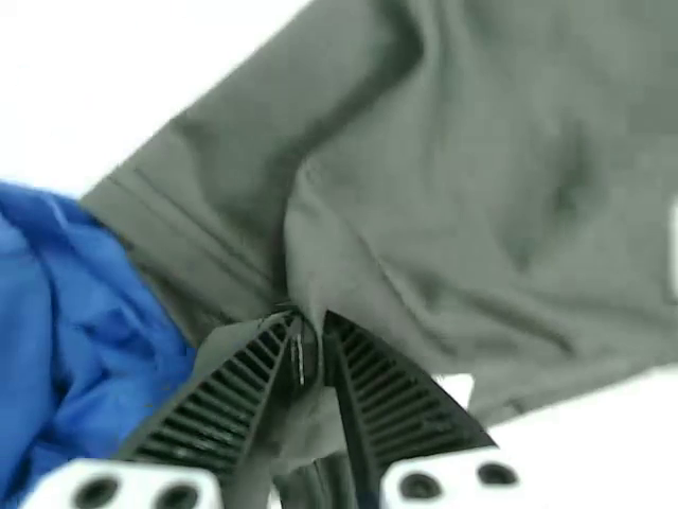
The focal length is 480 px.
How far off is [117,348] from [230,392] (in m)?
0.087

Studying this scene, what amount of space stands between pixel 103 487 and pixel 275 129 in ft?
0.361

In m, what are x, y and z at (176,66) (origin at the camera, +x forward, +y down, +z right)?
(0.154, -0.060, -0.052)

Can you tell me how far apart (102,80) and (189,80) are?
0.028m

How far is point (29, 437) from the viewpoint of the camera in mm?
152

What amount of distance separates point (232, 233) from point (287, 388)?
0.196 feet

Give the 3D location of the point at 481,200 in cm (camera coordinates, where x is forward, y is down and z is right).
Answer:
(15.4, -1.7, 4.6)

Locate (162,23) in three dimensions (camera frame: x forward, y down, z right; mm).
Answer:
(150, -72, -55)

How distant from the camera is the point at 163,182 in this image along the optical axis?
151 mm

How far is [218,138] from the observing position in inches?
5.98

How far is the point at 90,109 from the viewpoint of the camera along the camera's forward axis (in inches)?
6.23

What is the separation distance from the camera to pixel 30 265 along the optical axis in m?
0.150

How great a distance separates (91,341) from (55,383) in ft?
0.057

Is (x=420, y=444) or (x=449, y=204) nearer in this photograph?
(x=420, y=444)

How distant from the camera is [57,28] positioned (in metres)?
0.152

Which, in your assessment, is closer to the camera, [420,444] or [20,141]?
[420,444]

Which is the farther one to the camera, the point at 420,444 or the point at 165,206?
the point at 165,206

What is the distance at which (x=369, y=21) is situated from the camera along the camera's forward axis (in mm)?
145

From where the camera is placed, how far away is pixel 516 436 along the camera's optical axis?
0.178 meters

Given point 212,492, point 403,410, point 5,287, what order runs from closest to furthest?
point 212,492 < point 403,410 < point 5,287

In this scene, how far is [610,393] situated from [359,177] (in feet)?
0.396

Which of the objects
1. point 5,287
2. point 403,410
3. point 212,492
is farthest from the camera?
point 5,287

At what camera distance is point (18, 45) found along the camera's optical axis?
15.4 cm
